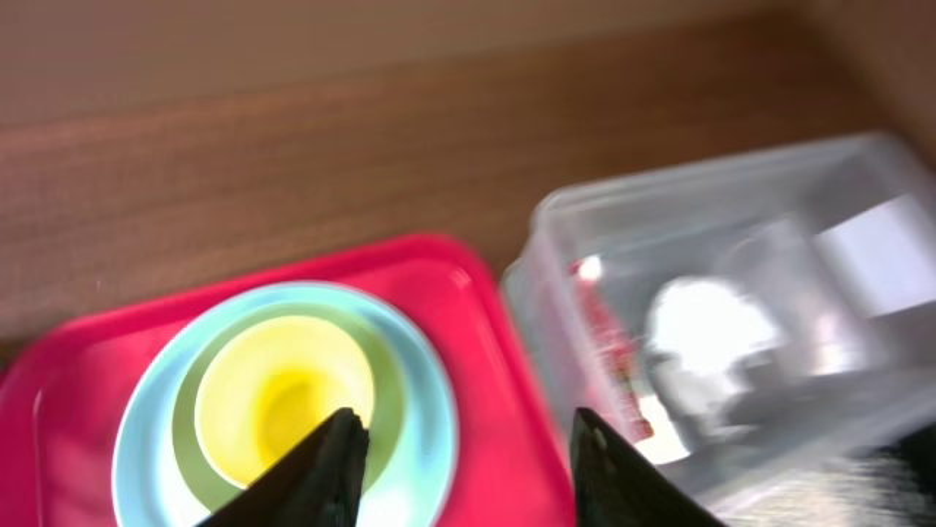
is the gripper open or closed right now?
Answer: it's open, with a wide gap between the two fingers.
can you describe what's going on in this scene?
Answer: a pale blue plate sits on a pinkish-red tray, with a round green piece and a yellow cup-like item stacked on it. to the right there's a clear bin holding a few blurry things, including something white and something red. two dark gripper fingers reach in from the bottom, and there's a brown surface behind everything.
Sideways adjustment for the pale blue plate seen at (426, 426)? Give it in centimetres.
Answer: Left 2.6 centimetres
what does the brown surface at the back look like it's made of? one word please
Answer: wood
